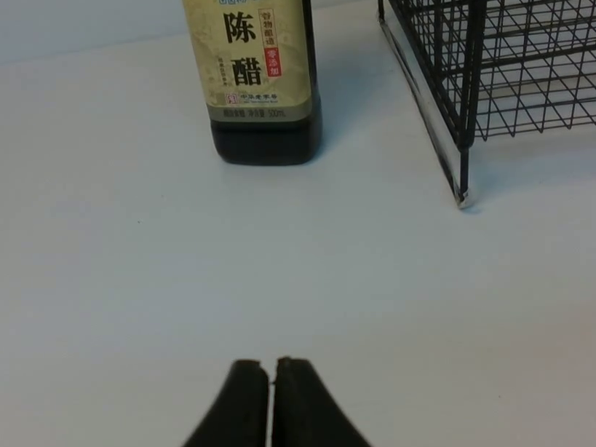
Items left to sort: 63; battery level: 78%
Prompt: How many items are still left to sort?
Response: 63 items

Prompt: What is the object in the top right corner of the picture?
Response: A black wire mesh basket or rack

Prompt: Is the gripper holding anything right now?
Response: No, nothing

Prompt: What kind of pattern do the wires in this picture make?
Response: The thin black wires cross each other to form a grid.

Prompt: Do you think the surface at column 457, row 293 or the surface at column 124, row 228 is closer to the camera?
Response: surface at column 457, row 293

